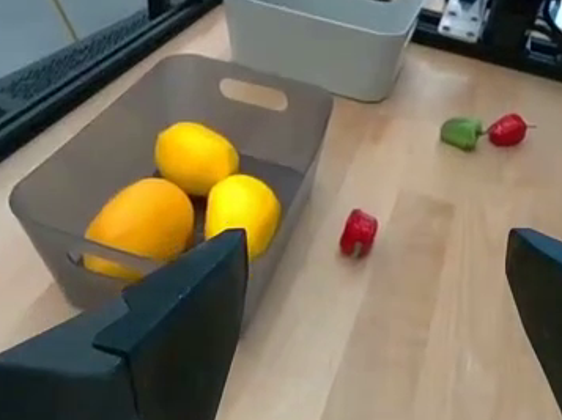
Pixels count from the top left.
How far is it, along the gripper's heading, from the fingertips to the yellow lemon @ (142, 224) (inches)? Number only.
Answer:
7
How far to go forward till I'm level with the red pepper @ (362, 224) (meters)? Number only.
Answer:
0.23
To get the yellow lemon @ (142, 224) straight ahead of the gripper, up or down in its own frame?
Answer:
down
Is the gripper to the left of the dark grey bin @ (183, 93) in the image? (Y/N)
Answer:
N
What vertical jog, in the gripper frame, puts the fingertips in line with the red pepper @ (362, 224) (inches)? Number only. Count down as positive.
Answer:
+4
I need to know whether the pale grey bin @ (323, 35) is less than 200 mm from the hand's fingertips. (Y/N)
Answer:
N
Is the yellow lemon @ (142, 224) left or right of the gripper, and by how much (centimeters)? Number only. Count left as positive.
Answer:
+12
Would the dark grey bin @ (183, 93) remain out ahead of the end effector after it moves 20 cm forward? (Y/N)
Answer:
Y
